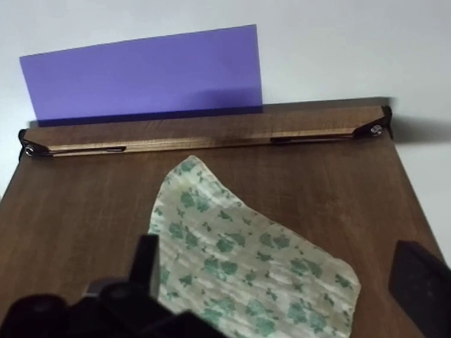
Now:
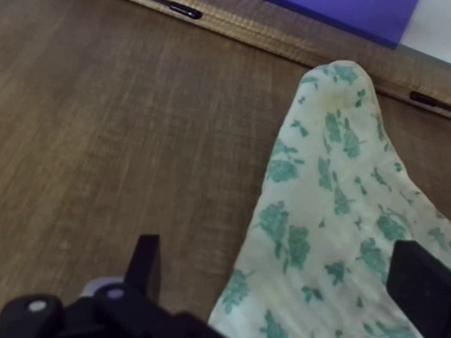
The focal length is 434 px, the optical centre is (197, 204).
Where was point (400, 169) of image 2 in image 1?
[240, 204]
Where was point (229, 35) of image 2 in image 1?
[146, 151]
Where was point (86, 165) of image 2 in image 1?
[69, 265]
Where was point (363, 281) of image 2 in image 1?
[204, 280]
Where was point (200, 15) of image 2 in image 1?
[125, 148]
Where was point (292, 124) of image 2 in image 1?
[155, 210]
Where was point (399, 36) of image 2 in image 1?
[260, 100]
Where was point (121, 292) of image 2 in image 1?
on the gripper
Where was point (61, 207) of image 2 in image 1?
[59, 290]
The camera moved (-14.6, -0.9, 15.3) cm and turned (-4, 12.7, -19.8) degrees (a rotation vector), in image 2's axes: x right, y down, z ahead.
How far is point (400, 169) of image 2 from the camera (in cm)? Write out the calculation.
Same point in image 1: (240, 204)
Lens distortion: small
Without the rotation = (240, 204) rotated by (4, -12.7, 19.8) degrees = (148, 172)
Disparity in x = 148 - 400 = -252 px
Pixels from centre = 148 - 197 = -49 px
Depth = (focal length × move right - pixels from centre × move ahead) / disparity = (434 × (-14.6) - (-49) × 15.3) / (-252) = (-6336.4 - (-749.7)) / (-252) = -5586.7 / (-252) = 22.2 cm
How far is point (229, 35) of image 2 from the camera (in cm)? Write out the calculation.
Same point in image 1: (146, 151)
Lens distortion: small
Without the rotation = (146, 151) rotated by (4, -12.7, 19.8) degrees = (73, 85)
Disparity in x = 73 - 229 = -156 px
Pixels from centre = 73 - 197 = -124 px
Depth = (focal length × move right - pixels from centre × move ahead) / disparity = (434 × (-14.6) - (-124) × 15.3) / (-156) = (-6336.4 - (-1897.2)) / (-156) = -4439.2 / (-156) = 28.5 cm
